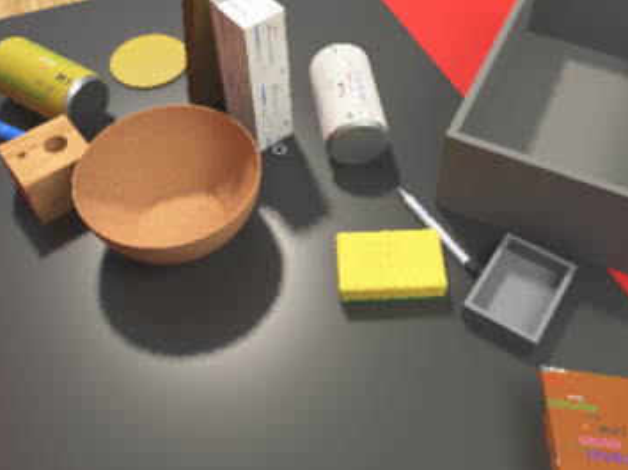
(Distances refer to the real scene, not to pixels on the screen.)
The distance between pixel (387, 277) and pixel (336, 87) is 0.211m.
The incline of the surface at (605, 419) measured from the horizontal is 15 degrees.
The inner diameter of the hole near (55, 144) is 0.023m.
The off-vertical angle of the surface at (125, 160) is 28 degrees.
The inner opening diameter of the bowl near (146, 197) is 0.164m.
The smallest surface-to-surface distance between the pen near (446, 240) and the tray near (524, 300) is 0.008m.
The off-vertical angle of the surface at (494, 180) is 0 degrees.
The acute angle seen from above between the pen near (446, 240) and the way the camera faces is 31 degrees.
